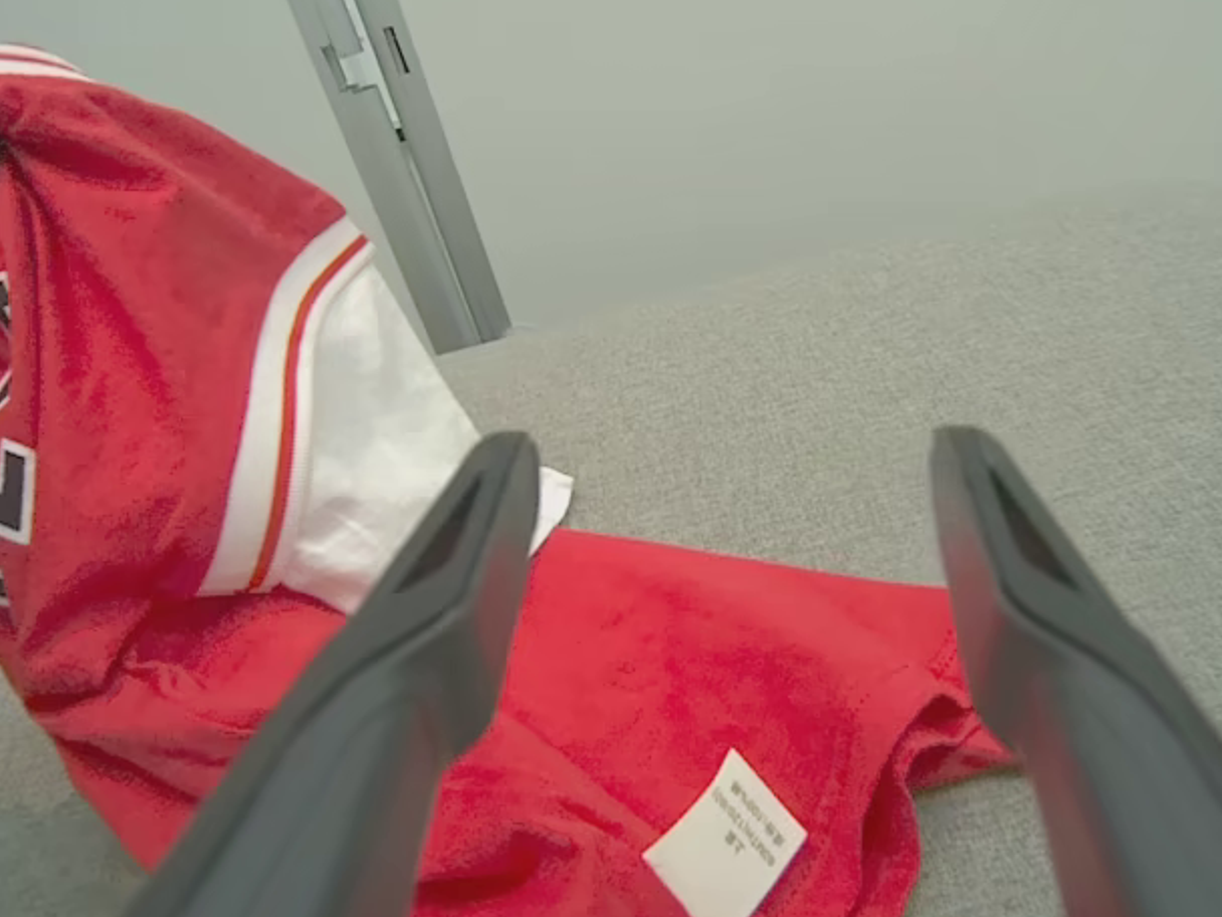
which way should the garment at (167, 411) move sideways to be horizontally centered in the image? one word please. Format: JSON
Answer: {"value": "right"}
In relation to the garment at (167, 411), is the white care label at (730, 843) right or left in the image? Format: JSON
Answer: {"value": "right"}
Down or up: in the picture, where is the white care label at (730, 843) compared with the garment at (167, 411)? Format: JSON
Answer: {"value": "down"}
Is the white care label at (730, 843) broader than 2 cm? Format: JSON
Answer: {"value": true}
